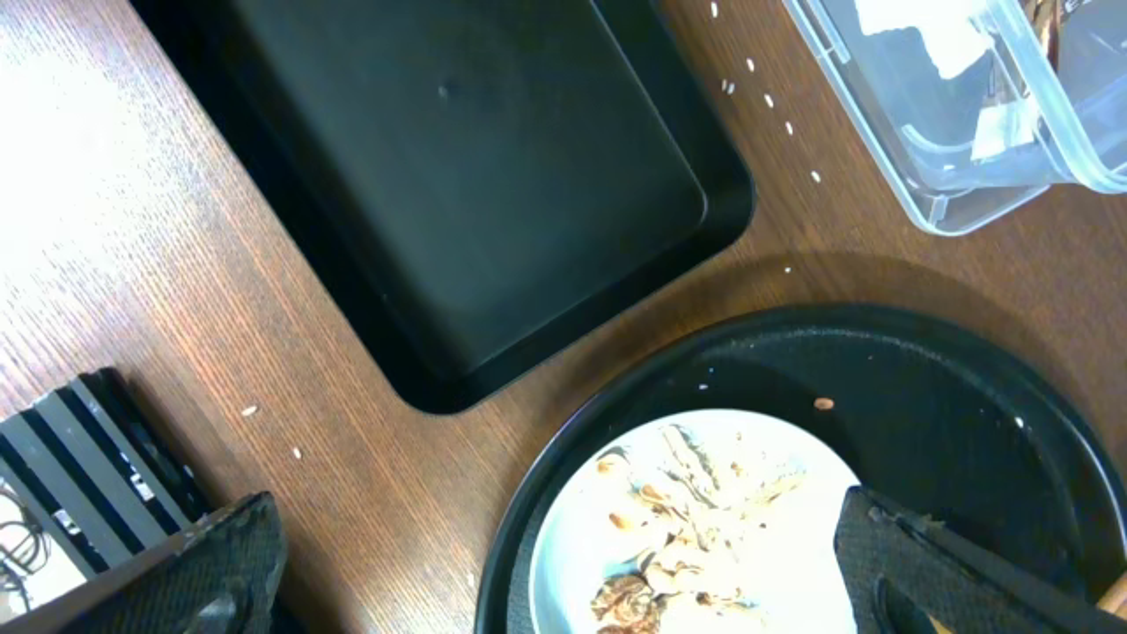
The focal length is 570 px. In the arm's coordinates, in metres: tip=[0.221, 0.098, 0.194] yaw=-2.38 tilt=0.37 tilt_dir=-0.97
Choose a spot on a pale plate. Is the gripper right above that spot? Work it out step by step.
Pale plate: at (581, 552)
Spot straight below the gripper: (540, 352)
Offset right in the picture: about 0.022 m
Offset up in the picture: about -0.110 m
Picture right, in the arm's axes = (cos(yaw), sin(yaw)) = (cos(-2.38), sin(-2.38)) = (-0.724, -0.690)
Picture up, in the arm's axes = (-sin(yaw), cos(yaw)) = (0.690, -0.724)
Move = offset right * picture right + offset up * picture up = 0.022 * (-0.724, -0.690) + (-0.110) * (0.690, -0.724) = (-0.092, 0.064) m
New position = tip + move = (0.221, 0.098) + (-0.092, 0.064) = (0.129, 0.162) m
Length of the move = sqrt((-0.092)^2 + 0.064^2) = 0.112 m
Lined up (within 0.02 m)? 0.112 >= 0.02, so no
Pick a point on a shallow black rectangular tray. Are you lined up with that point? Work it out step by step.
Shallow black rectangular tray: at (479, 141)
Spot straight below the gripper: (540, 352)
Offset right in the picture: about -0.031 m
Offset up in the picture: about 0.104 m
Picture right, in the arm's axes = (cos(yaw), sin(yaw)) = (cos(-2.38), sin(-2.38)) = (-0.724, -0.690)
Picture up, in the arm's axes = (-sin(yaw), cos(yaw)) = (0.690, -0.724)
Move = offset right * picture right + offset up * picture up = -0.031 * (-0.724, -0.690) + 0.104 * (0.690, -0.724) = (0.094, -0.054) m
New position = tip + move = (0.221, 0.098) + (0.094, -0.054) = (0.315, 0.044) m
Length of the move = sqrt(0.094^2 + (-0.054)^2) = 0.108 m
Lined up (within 0.02 m)? 0.108 >= 0.02, so no
